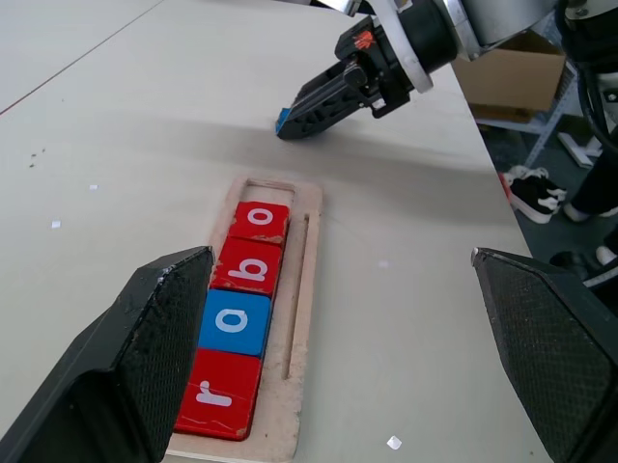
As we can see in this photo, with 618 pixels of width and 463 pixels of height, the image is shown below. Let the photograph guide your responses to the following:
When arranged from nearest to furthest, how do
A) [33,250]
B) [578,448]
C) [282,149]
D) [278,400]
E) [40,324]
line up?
[578,448] → [278,400] → [40,324] → [33,250] → [282,149]

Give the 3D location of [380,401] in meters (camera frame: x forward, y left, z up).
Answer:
(0.162, -0.031, -0.072)

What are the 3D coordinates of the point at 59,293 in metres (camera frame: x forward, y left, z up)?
(0.186, 0.123, -0.030)

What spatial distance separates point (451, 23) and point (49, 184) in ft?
0.890

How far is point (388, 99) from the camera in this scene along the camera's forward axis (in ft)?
0.885

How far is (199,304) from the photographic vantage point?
0.307ft

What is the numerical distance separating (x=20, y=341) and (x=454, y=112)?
0.371 metres

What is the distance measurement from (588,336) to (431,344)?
12.8 centimetres

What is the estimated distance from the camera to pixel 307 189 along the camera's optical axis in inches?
10.05

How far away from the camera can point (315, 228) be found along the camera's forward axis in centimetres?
22.9

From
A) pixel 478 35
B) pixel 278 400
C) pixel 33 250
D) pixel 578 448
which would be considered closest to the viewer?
pixel 578 448

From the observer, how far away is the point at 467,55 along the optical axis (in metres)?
0.238

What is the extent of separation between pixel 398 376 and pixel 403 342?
1.8 centimetres

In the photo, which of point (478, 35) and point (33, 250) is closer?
point (33, 250)

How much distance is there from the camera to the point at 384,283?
0.686ft

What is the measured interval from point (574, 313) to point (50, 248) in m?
0.233

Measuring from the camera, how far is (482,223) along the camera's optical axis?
252 millimetres

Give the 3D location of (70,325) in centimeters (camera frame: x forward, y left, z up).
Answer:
(17.5, 11.0, -4.3)

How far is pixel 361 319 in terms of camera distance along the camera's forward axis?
0.191 m

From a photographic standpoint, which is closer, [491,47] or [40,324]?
[40,324]

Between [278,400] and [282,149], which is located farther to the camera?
[282,149]

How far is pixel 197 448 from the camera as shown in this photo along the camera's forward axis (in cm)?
13.9

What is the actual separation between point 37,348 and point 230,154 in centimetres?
17.3
